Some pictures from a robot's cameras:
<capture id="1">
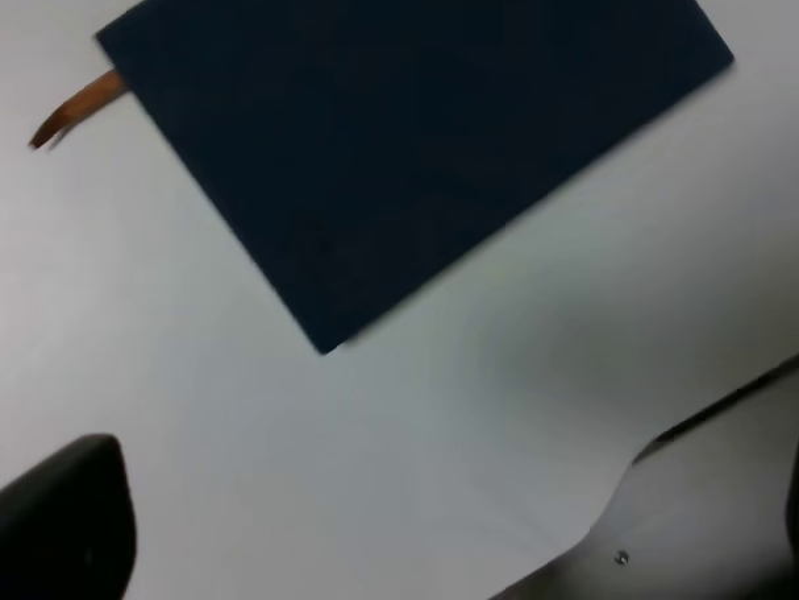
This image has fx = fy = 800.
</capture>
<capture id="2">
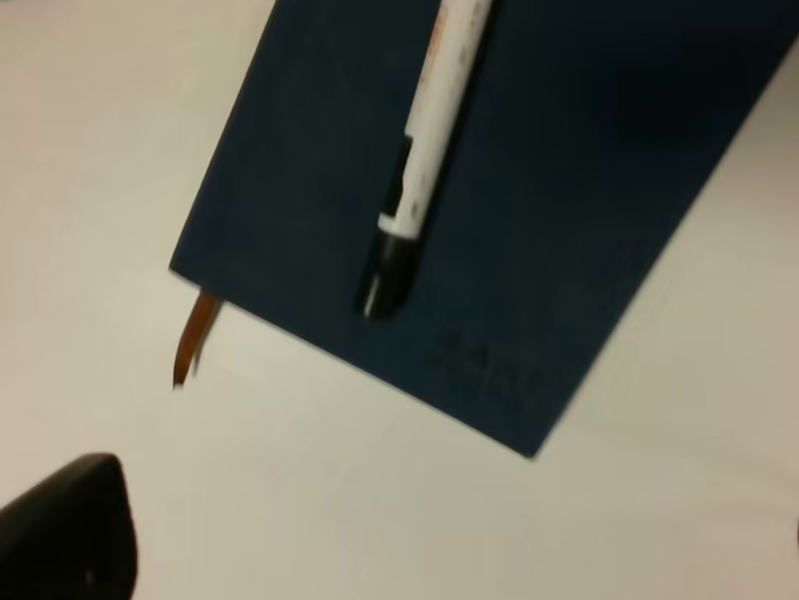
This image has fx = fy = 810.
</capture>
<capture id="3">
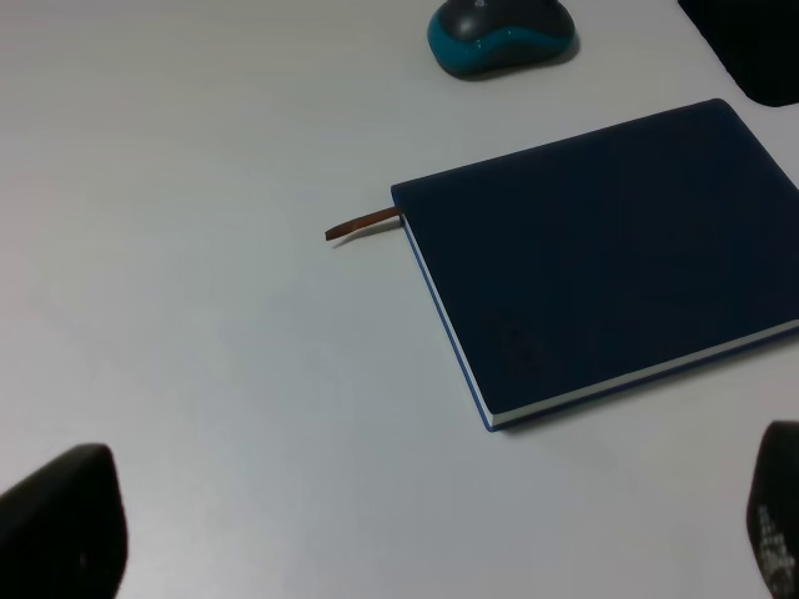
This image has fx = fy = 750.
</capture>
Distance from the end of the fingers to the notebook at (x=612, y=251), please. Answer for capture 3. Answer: Around 30.7 cm
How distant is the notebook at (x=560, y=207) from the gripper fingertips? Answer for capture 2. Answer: Around 17.2 cm
